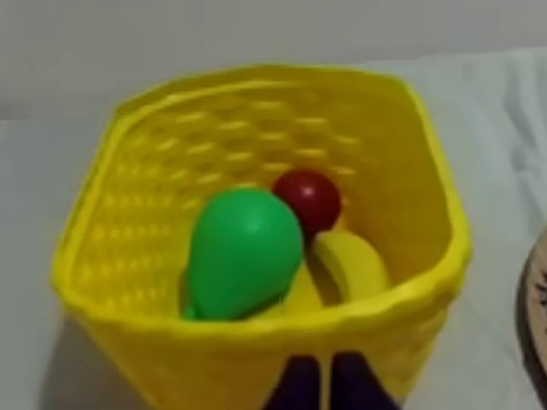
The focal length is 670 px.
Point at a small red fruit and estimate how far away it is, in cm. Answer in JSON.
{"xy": [306, 189], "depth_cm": 42.2}
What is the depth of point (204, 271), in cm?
37.7
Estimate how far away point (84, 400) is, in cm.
36.8
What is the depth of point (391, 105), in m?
0.400
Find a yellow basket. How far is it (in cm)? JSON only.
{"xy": [227, 127], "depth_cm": 44.0}
